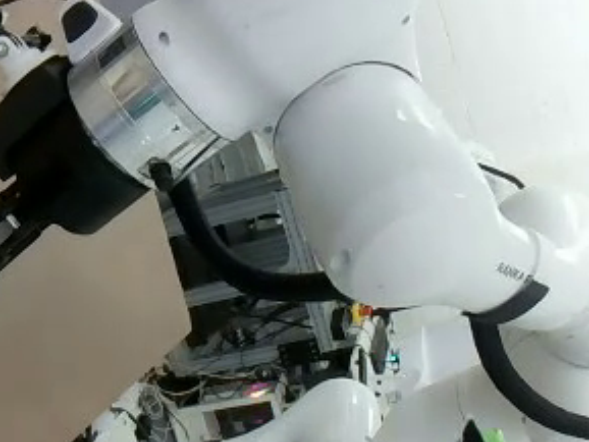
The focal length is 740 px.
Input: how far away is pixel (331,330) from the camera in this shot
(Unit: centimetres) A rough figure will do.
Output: I'd say 262 cm.
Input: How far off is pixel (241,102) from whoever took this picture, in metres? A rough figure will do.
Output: Roughly 0.37 m from the viewpoint.
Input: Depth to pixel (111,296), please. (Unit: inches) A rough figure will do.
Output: The camera is 34 in from pixel (111,296).
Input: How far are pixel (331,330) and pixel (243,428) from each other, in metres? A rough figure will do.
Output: About 0.70 m, straight-line.
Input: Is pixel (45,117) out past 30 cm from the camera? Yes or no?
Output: yes
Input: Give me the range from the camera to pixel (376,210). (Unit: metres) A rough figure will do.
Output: About 0.34 m.
